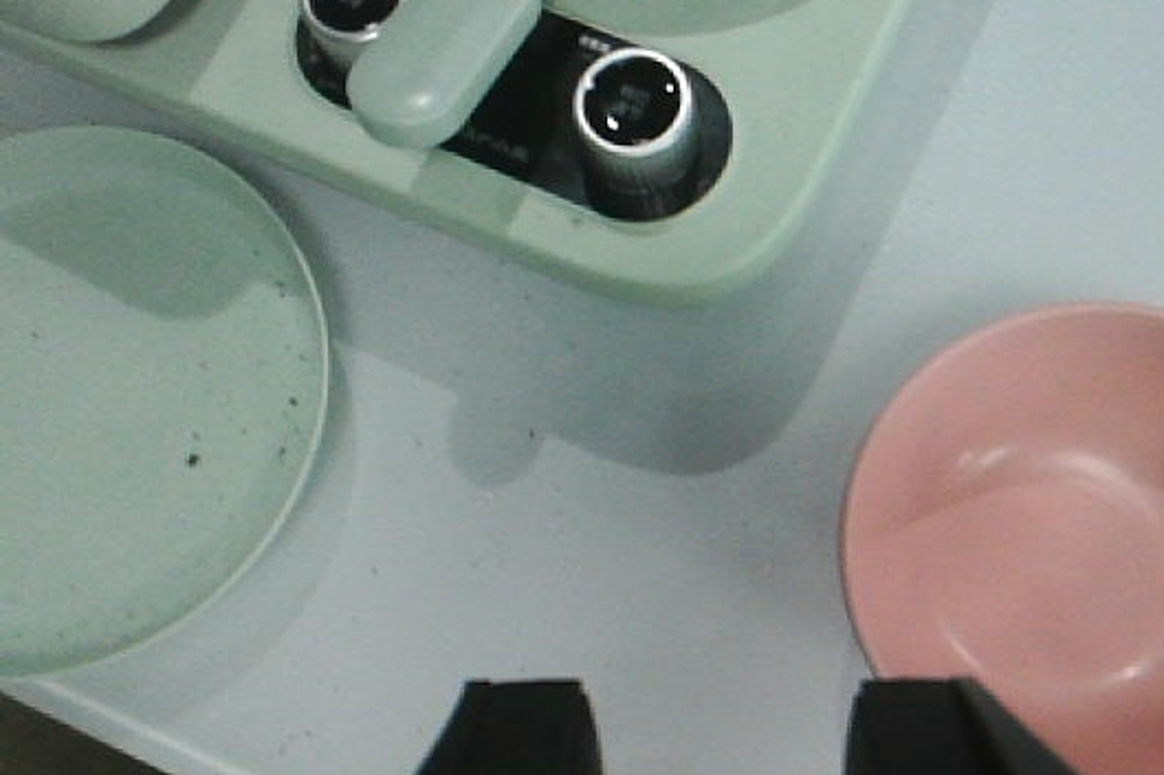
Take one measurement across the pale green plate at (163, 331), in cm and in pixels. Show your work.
Actual size ≈ 16.1 cm
Opposite edges: (163, 139), (163, 628)
Size in the image = 628 − 139 = 489 px
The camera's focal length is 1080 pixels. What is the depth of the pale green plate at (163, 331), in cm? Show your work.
Distance from the camera = focal length × actual size / size in the image = 1080 × 16.1 / 489 = 35.6 cm
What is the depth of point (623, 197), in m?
0.306
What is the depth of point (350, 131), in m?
0.318
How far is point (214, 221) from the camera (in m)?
0.373
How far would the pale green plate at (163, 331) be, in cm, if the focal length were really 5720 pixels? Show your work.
Distance from the camera = focal length × actual size / size in the image = 5720 × 16.1 / 489 = 188.3 cm
